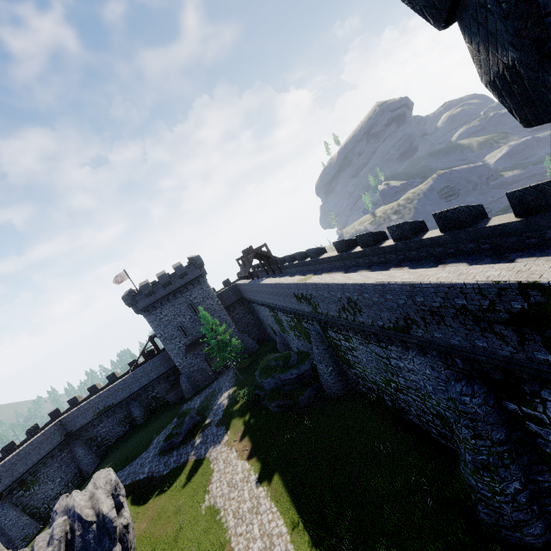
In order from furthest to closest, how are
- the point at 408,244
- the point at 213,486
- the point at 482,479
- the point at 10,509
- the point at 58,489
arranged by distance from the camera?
the point at 58,489 > the point at 10,509 > the point at 213,486 > the point at 408,244 > the point at 482,479

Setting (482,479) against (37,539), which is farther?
(37,539)

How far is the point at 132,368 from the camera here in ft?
138

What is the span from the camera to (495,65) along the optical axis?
2490mm

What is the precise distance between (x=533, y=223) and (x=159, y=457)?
3370 centimetres

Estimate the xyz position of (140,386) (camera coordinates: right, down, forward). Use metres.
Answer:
(-20.02, 16.44, 40.94)

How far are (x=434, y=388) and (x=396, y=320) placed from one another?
4.23 m

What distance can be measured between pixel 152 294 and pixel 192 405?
15.8 m

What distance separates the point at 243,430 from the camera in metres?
25.1

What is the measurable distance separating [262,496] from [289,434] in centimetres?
475

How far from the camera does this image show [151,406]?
4175 cm

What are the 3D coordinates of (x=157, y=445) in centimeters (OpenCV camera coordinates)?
(-1294, 1872, 3033)

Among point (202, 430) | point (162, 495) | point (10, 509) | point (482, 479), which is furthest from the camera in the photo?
point (10, 509)

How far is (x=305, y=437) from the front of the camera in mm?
20281

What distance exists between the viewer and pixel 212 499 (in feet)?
63.4

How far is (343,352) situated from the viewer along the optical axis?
20.2 meters

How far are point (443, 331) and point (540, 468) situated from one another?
19.1 ft

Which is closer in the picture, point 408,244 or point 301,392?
point 408,244

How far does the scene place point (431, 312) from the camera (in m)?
9.35

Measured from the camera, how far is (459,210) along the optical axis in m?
11.2

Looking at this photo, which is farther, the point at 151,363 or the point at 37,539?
the point at 151,363

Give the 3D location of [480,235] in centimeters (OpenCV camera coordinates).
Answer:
(799, -156, 1072)

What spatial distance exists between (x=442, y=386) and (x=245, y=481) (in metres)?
15.2
